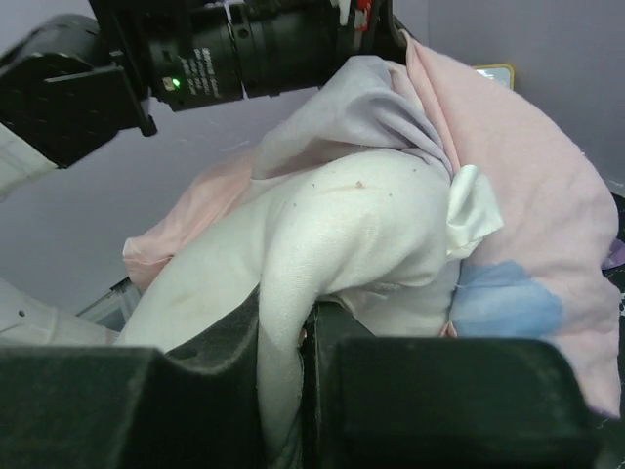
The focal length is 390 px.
### The spot at pixel <361, 198> is how far from the camera?
4.7 inches

### Can you measure the spot at pixel <131, 208> to the spot at pixel <108, 223>?
1.9 inches

### Find the distance between the spot at pixel <108, 223> and the camera.
27.3 inches

### Distance of the spot at pixel <131, 208> from the lens?
27.5 inches

### The spot at pixel <147, 27> or the spot at pixel <377, 99>, farther from camera?
The spot at pixel <147, 27>

### Which is the closer of the two, the spot at pixel <71, 123> or the spot at pixel <374, 260>?
The spot at pixel <374, 260>

